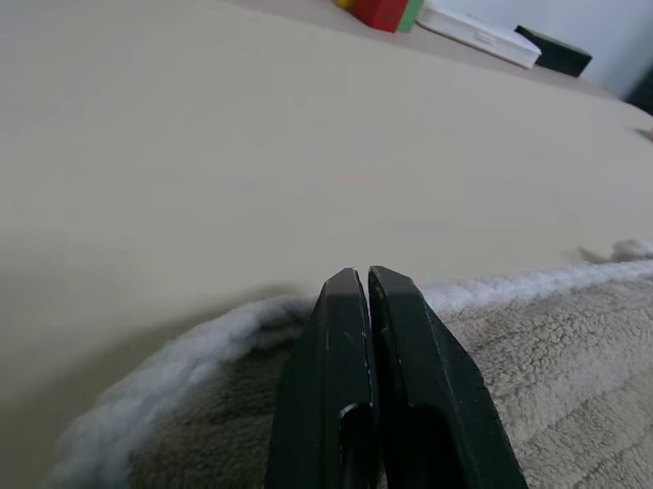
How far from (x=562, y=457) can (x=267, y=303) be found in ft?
0.26

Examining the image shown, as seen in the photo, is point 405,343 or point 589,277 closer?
point 405,343

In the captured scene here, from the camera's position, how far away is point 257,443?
0.248ft

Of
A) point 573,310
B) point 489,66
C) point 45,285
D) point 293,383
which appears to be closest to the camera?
point 293,383

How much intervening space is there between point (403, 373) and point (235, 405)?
37mm

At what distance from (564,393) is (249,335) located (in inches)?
3.27

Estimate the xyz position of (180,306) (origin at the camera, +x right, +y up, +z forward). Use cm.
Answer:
(-3.6, -1.4, 9.8)

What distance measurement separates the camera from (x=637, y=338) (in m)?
0.13

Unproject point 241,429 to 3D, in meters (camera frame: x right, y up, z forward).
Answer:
(-0.016, -0.035, 0.077)

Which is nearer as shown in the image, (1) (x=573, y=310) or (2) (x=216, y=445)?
(2) (x=216, y=445)

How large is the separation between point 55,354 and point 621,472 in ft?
0.44

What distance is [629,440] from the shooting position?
0.344ft

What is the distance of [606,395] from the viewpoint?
0.11 meters

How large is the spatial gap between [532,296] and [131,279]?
0.12 meters

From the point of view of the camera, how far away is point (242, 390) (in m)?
0.08

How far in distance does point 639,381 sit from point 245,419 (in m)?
0.12

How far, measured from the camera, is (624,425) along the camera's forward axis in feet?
0.35

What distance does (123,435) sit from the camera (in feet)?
0.23

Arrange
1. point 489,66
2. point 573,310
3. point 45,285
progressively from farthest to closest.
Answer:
point 489,66 → point 573,310 → point 45,285

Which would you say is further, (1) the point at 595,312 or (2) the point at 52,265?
(1) the point at 595,312

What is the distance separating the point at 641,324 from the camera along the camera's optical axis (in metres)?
0.13

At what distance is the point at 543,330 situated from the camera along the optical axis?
0.11 meters

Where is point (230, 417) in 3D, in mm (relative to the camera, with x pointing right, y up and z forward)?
(-19, -33, 78)
